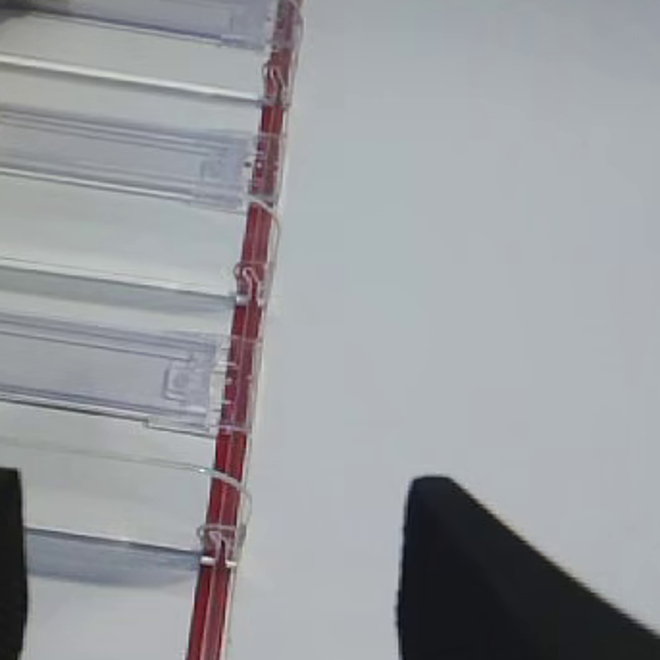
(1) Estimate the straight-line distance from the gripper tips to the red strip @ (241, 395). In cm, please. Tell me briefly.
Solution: It's 20.7 centimeters.
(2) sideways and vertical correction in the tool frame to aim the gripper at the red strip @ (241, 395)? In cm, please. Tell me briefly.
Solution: The gripper should go 0.7 centimeters right and 7.5 centimeters down.
